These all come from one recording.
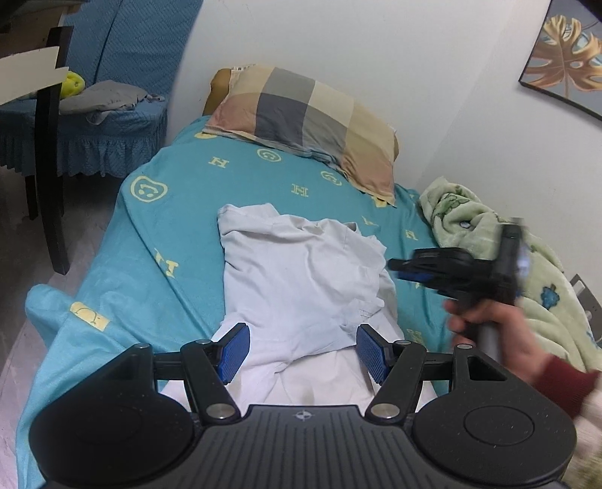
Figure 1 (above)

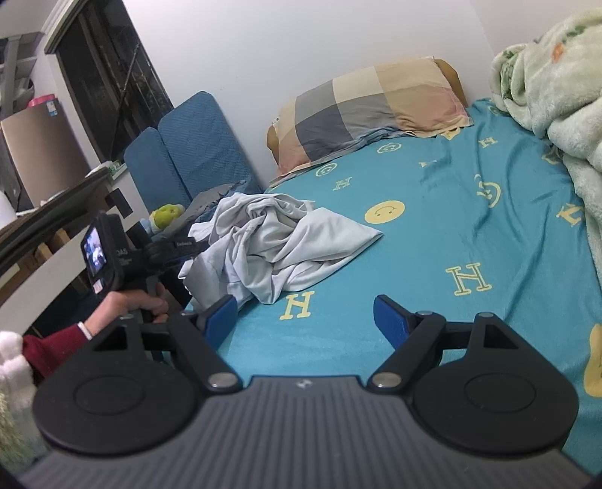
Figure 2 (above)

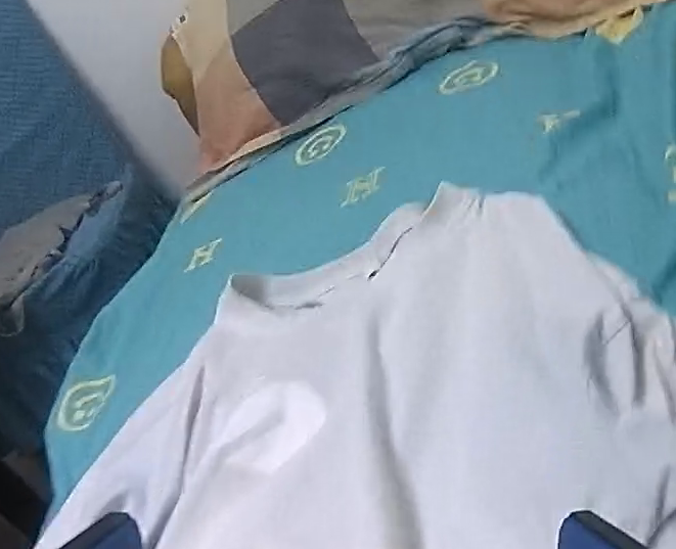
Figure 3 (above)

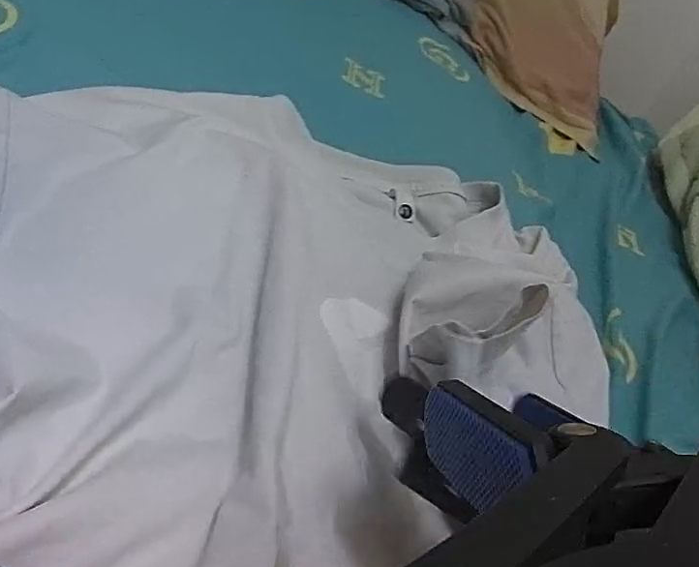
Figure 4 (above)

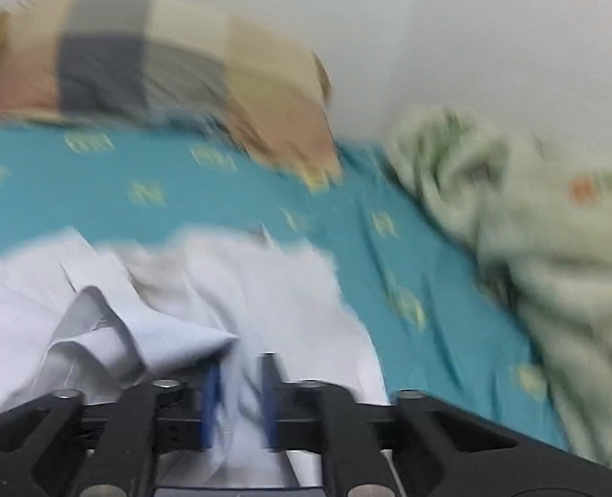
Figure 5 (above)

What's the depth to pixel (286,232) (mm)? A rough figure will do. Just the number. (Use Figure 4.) 381
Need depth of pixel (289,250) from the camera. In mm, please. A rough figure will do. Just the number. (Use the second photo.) 369
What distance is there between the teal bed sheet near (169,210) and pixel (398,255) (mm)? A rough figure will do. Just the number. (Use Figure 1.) 528
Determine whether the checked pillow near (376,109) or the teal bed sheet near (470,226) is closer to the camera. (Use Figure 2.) teal bed sheet
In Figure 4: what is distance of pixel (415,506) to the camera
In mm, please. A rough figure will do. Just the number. 310
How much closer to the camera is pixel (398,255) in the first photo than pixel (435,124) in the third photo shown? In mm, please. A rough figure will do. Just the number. 108
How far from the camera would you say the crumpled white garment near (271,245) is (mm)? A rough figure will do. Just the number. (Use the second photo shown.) 363
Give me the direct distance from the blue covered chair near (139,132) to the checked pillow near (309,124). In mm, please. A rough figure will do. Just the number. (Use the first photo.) 566
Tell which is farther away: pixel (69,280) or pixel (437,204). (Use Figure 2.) pixel (69,280)
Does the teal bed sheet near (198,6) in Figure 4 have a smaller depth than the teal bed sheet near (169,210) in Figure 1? nope
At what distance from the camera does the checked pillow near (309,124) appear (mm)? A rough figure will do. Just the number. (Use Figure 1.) 880
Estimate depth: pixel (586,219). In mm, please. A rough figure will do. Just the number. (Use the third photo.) 519
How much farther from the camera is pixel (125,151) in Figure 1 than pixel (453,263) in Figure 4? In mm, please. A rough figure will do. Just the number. 319
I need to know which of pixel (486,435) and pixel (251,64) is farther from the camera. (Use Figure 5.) pixel (251,64)
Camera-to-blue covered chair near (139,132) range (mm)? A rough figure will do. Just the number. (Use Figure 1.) 696
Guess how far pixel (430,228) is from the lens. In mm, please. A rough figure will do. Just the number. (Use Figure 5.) 727
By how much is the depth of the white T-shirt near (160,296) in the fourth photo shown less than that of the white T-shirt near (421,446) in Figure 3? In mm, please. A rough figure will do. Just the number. 80
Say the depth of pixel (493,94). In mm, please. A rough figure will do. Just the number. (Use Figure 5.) 998
